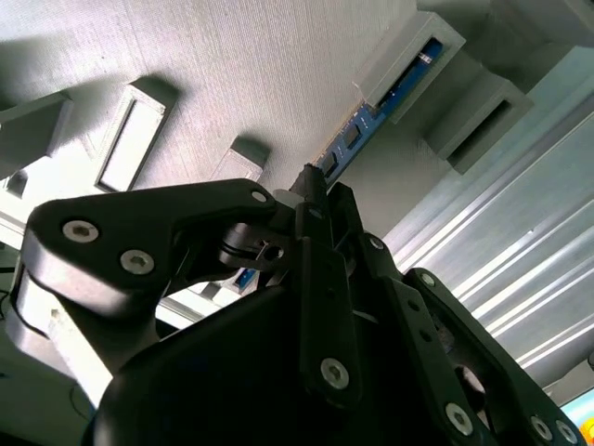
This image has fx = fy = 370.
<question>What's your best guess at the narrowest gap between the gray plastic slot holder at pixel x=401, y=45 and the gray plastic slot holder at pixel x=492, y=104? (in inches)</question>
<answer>0.8</answer>
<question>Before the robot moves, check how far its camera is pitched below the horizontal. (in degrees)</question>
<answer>56</answer>
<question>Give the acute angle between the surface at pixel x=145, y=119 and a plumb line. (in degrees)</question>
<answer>89</answer>
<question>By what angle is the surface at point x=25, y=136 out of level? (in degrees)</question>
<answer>88</answer>
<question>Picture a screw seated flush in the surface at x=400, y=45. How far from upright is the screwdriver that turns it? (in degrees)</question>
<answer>87</answer>
